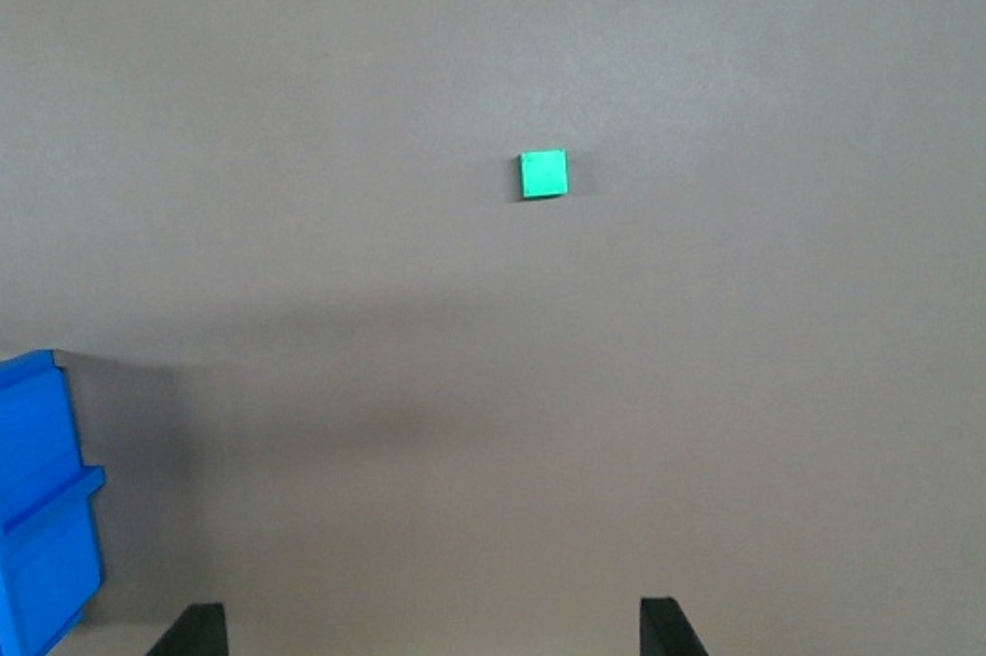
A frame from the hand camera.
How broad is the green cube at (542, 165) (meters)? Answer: 0.036 meters.
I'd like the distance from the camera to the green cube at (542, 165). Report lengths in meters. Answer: 0.555 meters.
